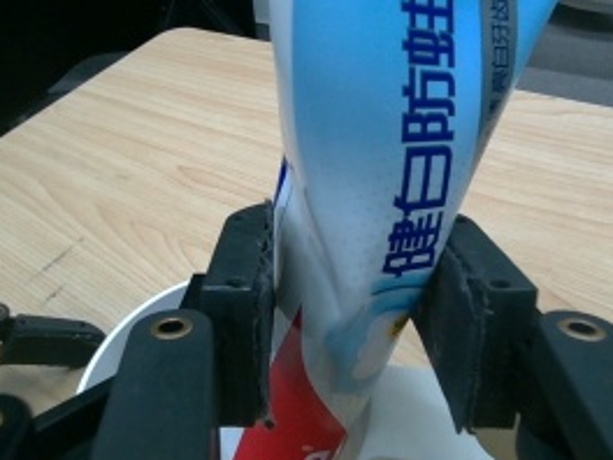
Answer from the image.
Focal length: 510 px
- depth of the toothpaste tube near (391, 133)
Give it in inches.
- 2.8 in
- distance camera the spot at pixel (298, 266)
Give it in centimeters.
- 8.6 cm
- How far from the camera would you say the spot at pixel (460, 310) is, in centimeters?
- 7.9 cm
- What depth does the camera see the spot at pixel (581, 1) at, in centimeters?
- 162.8 cm
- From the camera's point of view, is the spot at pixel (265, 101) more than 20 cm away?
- yes
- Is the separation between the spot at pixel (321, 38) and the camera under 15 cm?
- yes
